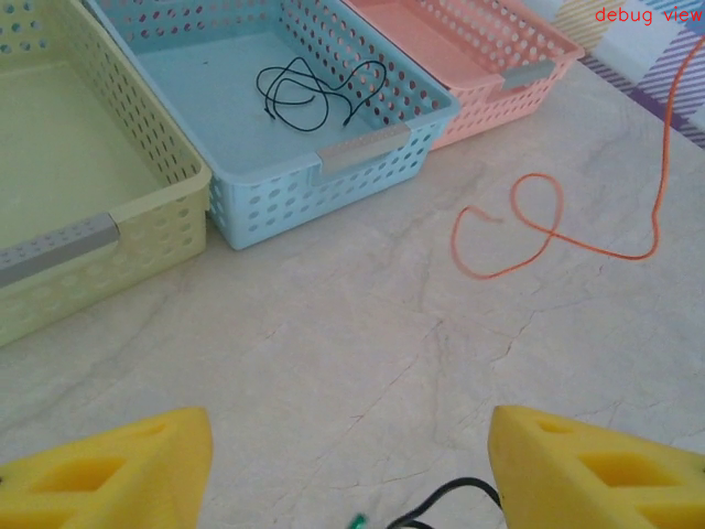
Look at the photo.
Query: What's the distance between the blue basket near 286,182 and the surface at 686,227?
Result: 42 centimetres
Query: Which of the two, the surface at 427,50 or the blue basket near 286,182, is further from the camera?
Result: the surface at 427,50
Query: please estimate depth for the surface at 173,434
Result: 8 centimetres
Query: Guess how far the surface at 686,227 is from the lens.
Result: 44 centimetres
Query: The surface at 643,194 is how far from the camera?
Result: 46 centimetres
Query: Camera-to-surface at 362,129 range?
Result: 43 centimetres
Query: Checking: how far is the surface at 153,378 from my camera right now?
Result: 26 centimetres
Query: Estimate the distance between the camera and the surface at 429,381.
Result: 29 centimetres
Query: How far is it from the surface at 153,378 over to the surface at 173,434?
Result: 21 centimetres
